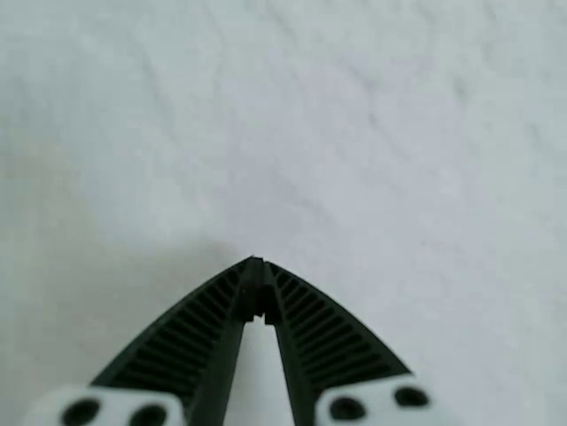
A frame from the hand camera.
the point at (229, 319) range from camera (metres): 0.10
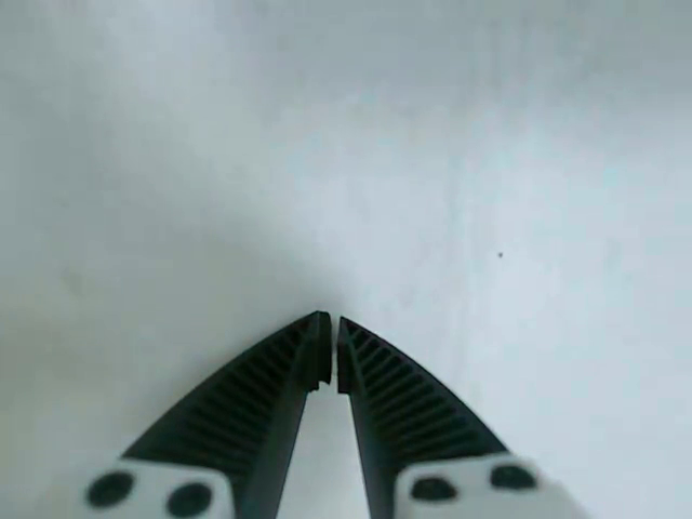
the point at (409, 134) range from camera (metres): 0.12
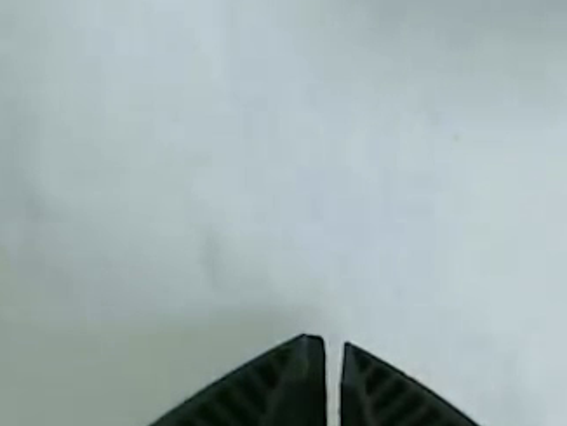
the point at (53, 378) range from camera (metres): 0.14
